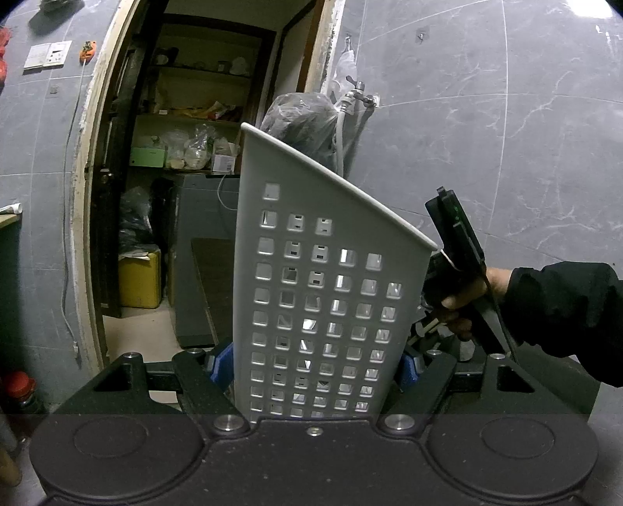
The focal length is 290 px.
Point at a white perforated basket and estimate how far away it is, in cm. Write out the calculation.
Pixel: (329, 269)
Edges: (234, 272), (422, 282)
Size in the image = sqrt((422 - 234)^2 + (282 - 272)^2) = 188 px
Real size: about 7.1 cm
Depth = focal length * real size / size in the image = 290 * 7.1 / 188 = 11.0 cm
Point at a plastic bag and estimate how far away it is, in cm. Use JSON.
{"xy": [176, 139], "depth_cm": 176.6}
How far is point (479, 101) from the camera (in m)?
0.480
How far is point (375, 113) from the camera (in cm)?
79.6
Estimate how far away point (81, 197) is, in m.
0.645
